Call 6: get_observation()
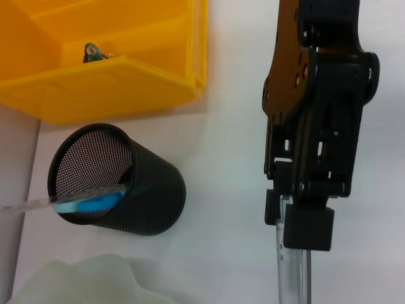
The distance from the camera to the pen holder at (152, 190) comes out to 32.1cm.
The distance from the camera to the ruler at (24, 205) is 27.9cm.
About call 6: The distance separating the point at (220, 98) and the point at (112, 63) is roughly 13.3cm.
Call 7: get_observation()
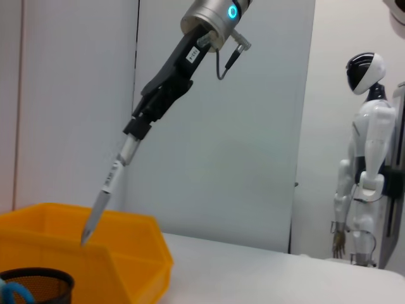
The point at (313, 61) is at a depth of 265.0cm.
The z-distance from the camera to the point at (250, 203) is 87.3cm.
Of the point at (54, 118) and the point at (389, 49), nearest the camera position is the point at (54, 118).
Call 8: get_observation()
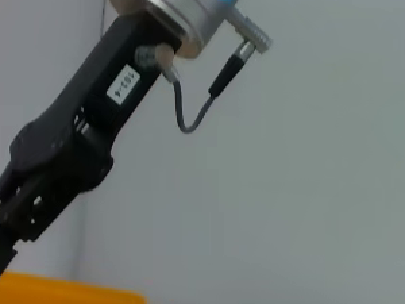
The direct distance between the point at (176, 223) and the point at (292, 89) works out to 19.9cm.
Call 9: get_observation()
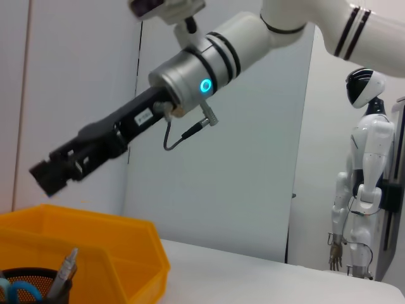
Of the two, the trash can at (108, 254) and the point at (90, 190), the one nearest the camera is the trash can at (108, 254).
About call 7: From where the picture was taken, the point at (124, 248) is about 56.6cm away.
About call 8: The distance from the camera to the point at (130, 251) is 94.0cm.
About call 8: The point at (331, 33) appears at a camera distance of 86.0cm.
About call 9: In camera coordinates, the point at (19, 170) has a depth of 56.3cm.
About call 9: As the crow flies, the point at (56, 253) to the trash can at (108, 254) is 6.7cm.
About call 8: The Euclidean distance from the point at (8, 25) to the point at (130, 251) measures 31.8cm.
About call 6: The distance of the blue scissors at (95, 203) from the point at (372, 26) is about 30.0cm.
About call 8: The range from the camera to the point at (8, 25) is 73.5cm.
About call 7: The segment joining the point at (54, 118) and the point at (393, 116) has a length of 172.2cm.
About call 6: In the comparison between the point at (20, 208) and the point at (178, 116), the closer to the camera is the point at (20, 208).
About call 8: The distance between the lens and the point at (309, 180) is 87.6cm.
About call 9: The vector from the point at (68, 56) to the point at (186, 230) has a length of 47.7cm.
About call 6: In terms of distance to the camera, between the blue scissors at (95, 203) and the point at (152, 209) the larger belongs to the point at (152, 209).
